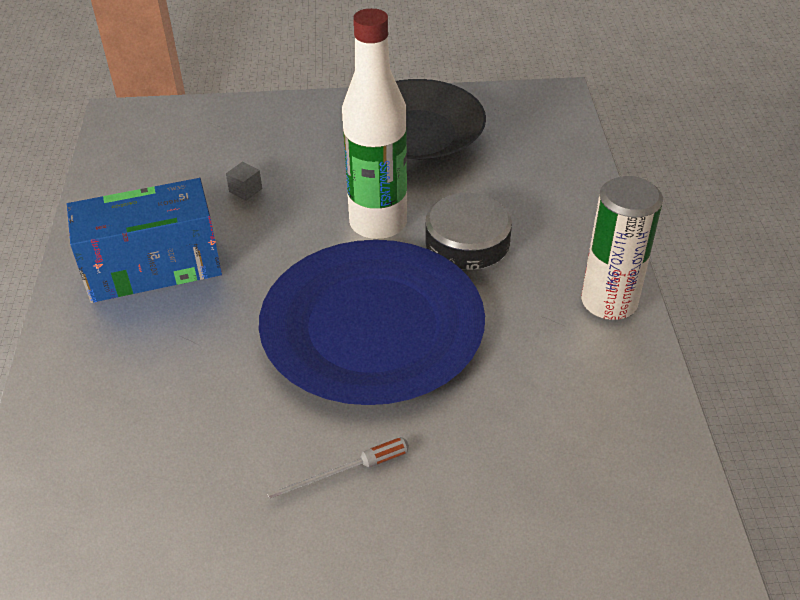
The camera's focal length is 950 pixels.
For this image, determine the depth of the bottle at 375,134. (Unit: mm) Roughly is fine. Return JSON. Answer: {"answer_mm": 878}
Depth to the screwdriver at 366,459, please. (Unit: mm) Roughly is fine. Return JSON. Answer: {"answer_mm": 767}
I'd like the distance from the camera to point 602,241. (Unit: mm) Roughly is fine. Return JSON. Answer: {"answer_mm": 826}
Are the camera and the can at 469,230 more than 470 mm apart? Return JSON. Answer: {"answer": true}
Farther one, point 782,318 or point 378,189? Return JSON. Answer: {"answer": "point 782,318"}
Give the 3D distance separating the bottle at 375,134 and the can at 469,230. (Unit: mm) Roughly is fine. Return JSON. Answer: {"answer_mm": 132}
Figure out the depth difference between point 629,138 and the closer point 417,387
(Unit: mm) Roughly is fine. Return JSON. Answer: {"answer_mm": 1561}
